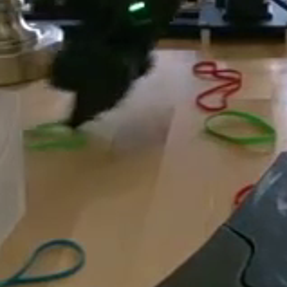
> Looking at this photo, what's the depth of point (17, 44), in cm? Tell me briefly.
Point (17, 44) lies at roughly 64.2 cm from the camera.
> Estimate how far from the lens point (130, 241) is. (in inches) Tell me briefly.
Point (130, 241) lies at roughly 15.2 in from the camera.
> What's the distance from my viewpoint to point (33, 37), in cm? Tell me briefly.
Point (33, 37) lies at roughly 65.5 cm from the camera.
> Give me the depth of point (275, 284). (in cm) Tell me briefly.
From the lens, point (275, 284) is about 6.1 cm away.
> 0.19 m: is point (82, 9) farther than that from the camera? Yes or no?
yes
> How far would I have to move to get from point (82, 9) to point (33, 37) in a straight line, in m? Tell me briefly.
A straight line from point (82, 9) to point (33, 37) would be 0.230 m long.
